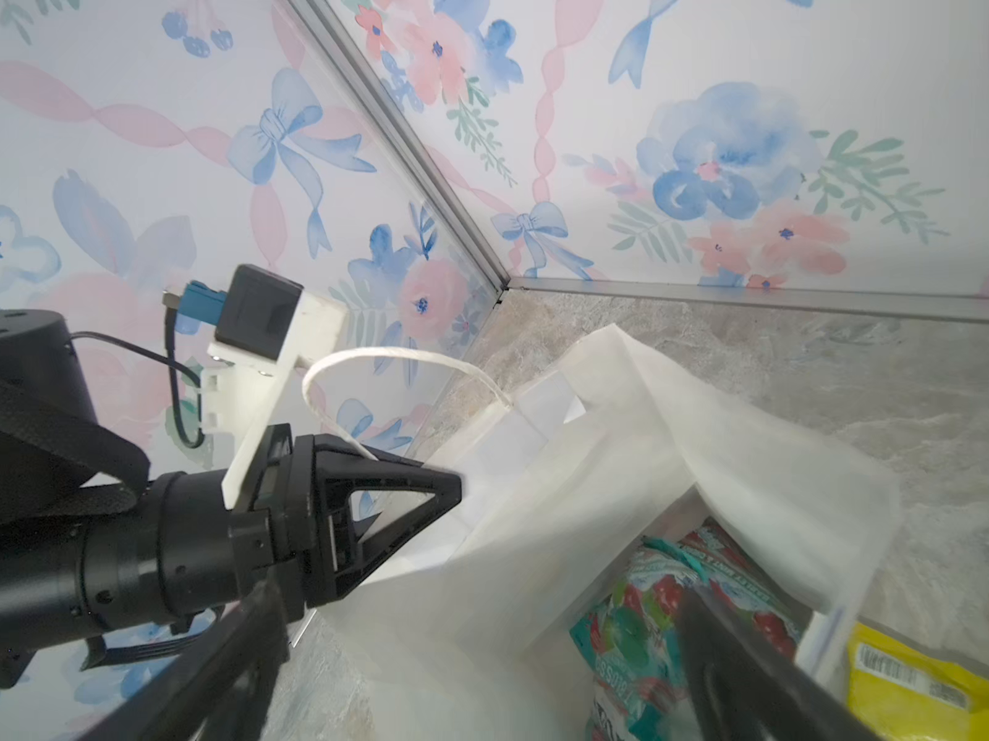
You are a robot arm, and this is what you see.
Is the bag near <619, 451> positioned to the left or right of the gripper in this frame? right
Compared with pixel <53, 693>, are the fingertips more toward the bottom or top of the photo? Top.
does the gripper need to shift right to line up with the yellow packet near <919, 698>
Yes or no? Yes.
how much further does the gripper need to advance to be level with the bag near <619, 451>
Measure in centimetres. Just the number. 16.6
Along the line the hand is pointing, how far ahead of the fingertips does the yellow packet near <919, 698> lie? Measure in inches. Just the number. 2.9
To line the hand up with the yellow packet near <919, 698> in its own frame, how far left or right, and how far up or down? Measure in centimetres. right: 26.0, then down: 18.4
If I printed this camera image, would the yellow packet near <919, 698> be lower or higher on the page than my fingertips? Lower.
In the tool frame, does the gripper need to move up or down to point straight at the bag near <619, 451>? down
